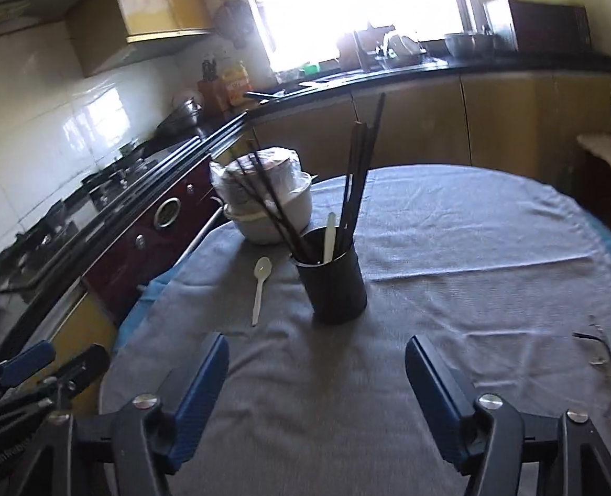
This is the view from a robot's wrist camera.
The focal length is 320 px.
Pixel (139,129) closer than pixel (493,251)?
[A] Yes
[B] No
B
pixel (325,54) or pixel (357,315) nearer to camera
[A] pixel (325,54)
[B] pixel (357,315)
B
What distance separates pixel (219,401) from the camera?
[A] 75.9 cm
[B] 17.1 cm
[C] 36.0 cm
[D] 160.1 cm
C
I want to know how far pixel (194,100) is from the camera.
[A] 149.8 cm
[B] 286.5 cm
A
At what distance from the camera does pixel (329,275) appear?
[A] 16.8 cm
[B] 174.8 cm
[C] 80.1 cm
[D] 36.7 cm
D
